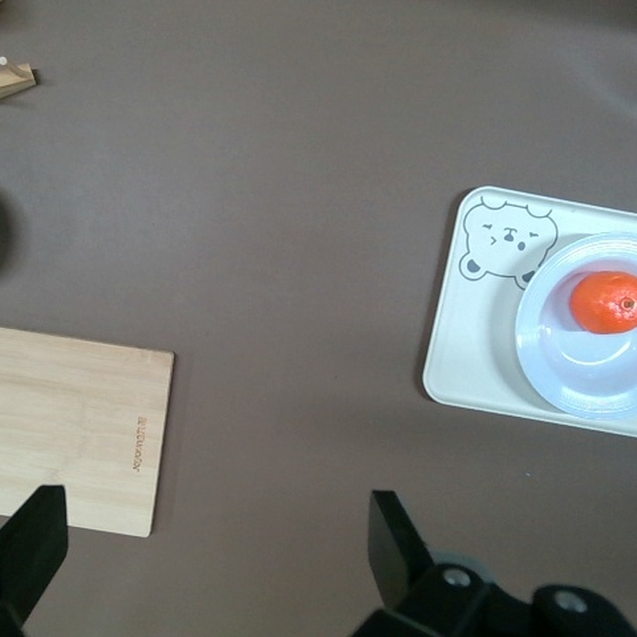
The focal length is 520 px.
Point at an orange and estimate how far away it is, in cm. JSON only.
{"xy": [609, 301], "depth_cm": 57.4}
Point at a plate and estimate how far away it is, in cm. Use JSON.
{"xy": [580, 369], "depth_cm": 63.4}
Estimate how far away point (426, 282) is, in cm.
62.7
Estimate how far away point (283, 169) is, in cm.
61.5
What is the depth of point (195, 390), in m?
0.643
